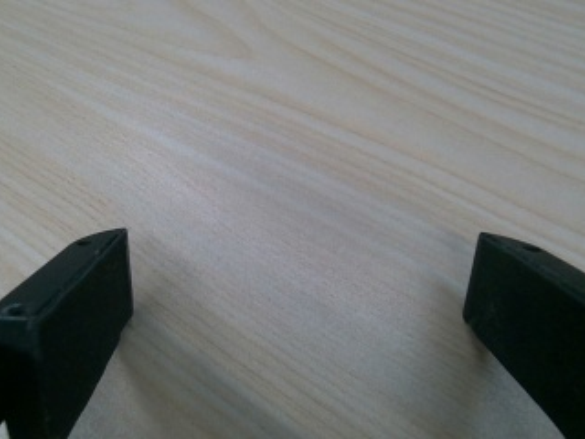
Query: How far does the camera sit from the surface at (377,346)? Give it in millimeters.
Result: 107
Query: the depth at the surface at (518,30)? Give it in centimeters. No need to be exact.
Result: 16
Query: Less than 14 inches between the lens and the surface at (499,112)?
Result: Yes.
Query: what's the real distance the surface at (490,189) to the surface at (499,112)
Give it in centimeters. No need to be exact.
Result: 3
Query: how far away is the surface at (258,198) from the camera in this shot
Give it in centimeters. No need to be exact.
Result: 12
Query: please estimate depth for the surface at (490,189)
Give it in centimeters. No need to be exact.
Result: 13
